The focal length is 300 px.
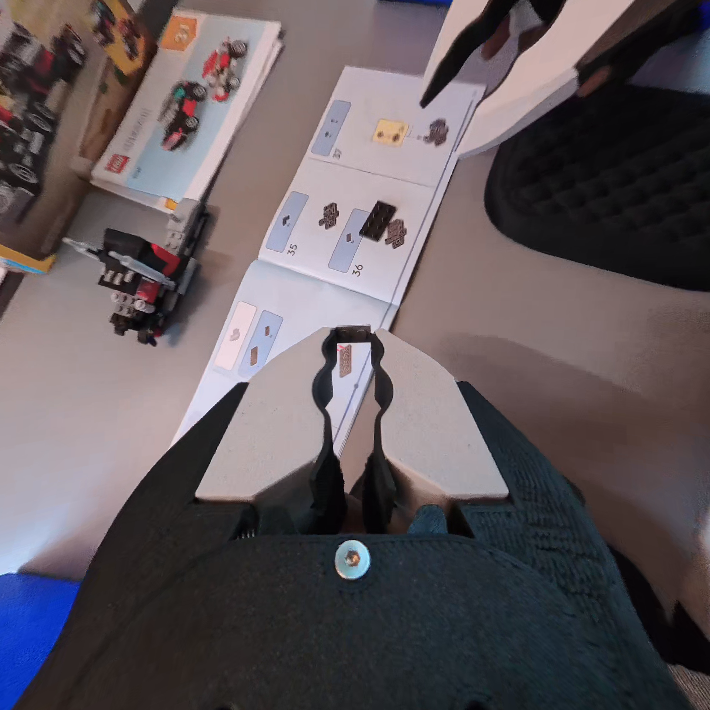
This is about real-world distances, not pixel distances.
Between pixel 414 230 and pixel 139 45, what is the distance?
34.0cm

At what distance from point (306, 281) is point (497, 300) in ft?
0.47

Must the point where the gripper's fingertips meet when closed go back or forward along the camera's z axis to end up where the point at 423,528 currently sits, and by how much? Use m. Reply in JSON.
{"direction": "back", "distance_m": 0.087}

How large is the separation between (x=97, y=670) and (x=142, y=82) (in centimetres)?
45.8

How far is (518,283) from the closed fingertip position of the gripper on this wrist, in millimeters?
141

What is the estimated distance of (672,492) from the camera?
17.7 cm

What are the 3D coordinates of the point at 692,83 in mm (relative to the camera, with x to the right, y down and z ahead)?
(242, -195, 214)

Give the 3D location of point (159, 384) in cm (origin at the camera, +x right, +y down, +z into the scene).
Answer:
(-16.2, 2.4, 24.7)

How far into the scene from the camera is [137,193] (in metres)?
0.28

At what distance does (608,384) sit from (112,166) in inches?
18.03

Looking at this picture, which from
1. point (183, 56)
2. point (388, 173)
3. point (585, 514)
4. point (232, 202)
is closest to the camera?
point (585, 514)

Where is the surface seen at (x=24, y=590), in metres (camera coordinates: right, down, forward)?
(-0.233, 0.166, 0.211)

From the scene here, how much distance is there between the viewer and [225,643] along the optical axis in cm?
4.1

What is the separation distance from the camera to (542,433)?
193mm

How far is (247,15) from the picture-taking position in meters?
0.30

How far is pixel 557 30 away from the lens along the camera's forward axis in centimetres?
12.7

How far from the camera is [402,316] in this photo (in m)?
0.22

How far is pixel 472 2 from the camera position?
0.473 feet

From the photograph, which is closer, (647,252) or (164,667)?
(164,667)

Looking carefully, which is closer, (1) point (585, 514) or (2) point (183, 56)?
(1) point (585, 514)

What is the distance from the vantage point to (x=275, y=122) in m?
0.27

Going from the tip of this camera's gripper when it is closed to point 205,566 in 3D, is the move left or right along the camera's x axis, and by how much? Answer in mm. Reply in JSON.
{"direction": "left", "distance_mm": 24}

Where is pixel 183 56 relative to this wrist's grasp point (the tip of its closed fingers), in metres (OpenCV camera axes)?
(-0.172, -0.293, 0.158)

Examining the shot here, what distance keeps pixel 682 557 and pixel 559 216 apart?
0.708ft

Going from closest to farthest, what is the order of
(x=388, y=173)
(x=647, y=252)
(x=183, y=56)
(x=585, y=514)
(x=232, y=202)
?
1. (x=585, y=514)
2. (x=647, y=252)
3. (x=388, y=173)
4. (x=232, y=202)
5. (x=183, y=56)

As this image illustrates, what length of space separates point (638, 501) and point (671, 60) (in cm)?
31.4

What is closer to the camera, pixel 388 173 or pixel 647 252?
pixel 647 252
